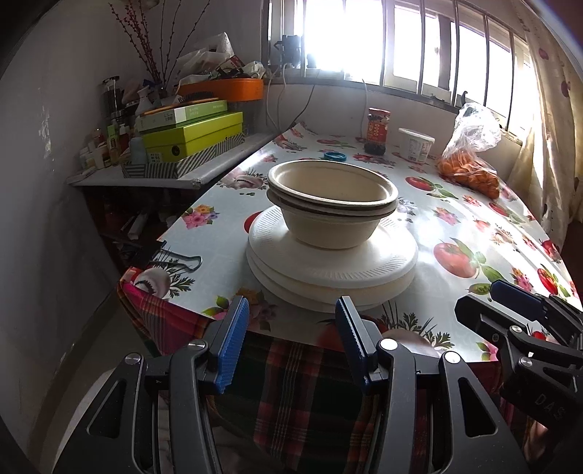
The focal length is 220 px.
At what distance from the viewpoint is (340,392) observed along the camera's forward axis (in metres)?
0.135

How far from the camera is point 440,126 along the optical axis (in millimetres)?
586

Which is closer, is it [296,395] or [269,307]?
[296,395]

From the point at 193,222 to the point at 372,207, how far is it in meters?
0.231

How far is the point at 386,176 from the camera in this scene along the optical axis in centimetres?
43.3

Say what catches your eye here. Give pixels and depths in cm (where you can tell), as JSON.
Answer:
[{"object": "binder clip", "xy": [179, 259], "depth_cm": 22.9}, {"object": "blue ring", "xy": [335, 156]}, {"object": "sauce jar", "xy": [377, 129], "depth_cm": 53.1}, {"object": "white tub", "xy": [415, 144], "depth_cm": 52.3}]

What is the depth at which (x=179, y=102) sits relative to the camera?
0.501 meters

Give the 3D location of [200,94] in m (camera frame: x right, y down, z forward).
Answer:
(-0.262, -0.440, 0.510)

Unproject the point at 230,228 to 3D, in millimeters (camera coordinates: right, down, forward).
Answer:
(-75, -21, 274)

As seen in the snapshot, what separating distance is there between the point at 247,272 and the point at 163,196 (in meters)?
0.757

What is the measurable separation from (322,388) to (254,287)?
0.107m

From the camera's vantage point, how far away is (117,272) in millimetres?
878

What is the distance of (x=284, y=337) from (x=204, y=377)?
3.85 inches

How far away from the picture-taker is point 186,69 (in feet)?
1.701

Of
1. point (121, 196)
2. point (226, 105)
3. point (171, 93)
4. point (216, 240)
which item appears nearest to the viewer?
point (216, 240)

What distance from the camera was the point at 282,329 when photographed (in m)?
0.164

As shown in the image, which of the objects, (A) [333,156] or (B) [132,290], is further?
(A) [333,156]

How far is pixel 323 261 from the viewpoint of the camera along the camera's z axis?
0.195m
